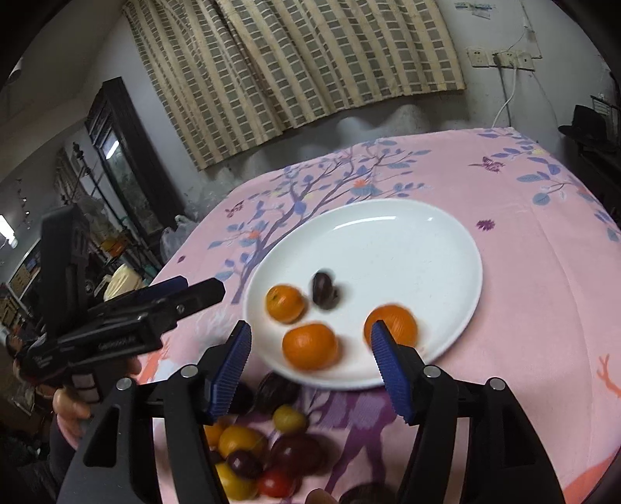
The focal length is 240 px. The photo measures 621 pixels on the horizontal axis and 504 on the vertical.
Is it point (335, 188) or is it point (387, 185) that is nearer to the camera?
point (387, 185)

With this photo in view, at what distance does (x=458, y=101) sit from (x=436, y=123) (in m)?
0.15

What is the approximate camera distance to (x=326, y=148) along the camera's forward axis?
3.376 ft

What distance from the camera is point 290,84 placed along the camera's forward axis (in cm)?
73.3

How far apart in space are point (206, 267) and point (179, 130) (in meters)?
1.12

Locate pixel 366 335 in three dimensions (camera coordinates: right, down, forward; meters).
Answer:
(0.043, 0.056, 0.179)

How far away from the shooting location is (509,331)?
0.14m

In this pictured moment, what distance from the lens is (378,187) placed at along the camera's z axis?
0.40 m

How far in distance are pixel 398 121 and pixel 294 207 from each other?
2.418ft

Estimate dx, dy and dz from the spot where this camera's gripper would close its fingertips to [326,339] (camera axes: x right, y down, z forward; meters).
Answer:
(0.010, 0.023, 0.052)

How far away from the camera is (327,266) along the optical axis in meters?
0.30

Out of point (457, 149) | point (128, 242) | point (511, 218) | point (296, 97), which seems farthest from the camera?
point (128, 242)

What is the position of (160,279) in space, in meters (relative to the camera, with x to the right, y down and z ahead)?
(-0.368, 0.037, 0.495)

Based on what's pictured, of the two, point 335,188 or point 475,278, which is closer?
point 475,278

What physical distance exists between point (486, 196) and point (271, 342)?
1.131 feet

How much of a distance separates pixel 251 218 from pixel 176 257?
229 mm

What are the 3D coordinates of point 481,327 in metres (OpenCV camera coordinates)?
(0.144, 0.054, 0.161)

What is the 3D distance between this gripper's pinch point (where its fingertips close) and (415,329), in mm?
85

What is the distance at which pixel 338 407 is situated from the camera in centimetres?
17.0

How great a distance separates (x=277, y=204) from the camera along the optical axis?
20.21 inches

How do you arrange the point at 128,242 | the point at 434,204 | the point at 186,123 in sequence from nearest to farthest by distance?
the point at 434,204 < the point at 186,123 < the point at 128,242

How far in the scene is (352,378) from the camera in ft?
0.54

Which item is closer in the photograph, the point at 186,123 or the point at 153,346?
the point at 153,346

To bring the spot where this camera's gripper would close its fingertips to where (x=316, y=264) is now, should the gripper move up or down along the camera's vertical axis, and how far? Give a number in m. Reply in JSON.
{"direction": "up", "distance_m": 0.036}

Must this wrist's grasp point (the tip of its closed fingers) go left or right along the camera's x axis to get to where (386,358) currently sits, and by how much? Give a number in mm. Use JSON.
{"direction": "right", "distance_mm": 31}

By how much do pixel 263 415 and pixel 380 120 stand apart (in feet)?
3.52

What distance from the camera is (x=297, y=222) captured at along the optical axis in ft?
1.40
